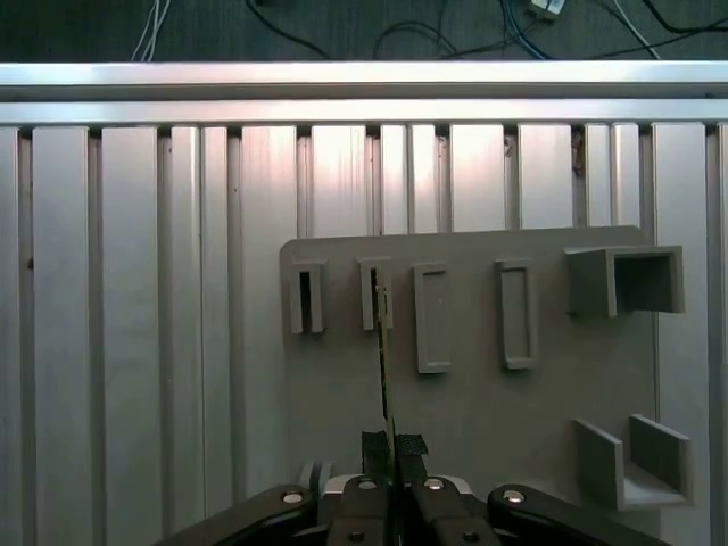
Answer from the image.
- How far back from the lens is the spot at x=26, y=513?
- 25.3 centimeters.
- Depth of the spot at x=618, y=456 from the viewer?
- 21.3 centimeters.
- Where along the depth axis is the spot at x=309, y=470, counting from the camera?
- 24.6 centimeters.
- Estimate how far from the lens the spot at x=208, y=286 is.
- 25.6 centimeters.
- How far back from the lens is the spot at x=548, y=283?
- 25.2 centimeters.
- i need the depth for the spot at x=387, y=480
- 11.7 centimeters.
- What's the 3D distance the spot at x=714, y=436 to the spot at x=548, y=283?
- 13.5 centimeters.
